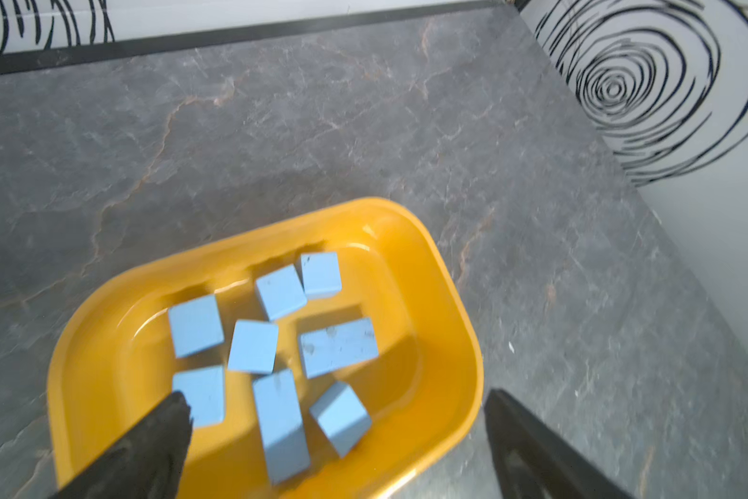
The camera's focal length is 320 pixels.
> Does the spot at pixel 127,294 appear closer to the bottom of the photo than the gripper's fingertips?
No.
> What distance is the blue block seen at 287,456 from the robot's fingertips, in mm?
That's about 161 mm.
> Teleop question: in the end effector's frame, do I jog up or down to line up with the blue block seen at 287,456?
It's down.
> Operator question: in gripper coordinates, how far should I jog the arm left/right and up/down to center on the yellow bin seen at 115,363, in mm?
Go 146 mm left and 88 mm down.
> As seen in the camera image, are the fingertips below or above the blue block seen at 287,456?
In the camera image, the fingertips are above the blue block seen at 287,456.
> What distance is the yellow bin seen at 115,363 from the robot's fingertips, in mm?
That's about 190 mm.
